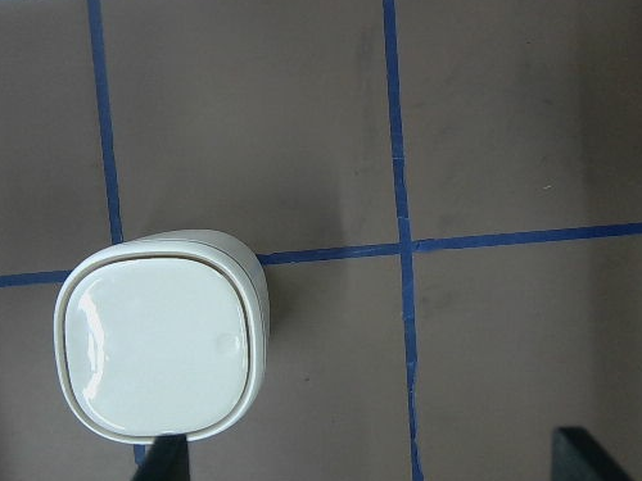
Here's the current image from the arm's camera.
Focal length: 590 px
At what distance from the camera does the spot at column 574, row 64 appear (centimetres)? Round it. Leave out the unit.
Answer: 48
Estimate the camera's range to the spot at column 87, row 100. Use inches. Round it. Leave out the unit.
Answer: 19
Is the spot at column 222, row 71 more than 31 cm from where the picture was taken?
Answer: yes
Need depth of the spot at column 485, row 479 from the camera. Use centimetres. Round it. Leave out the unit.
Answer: 52
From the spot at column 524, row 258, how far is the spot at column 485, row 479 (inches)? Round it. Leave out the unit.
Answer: 8
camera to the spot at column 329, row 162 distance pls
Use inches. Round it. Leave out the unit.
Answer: 19
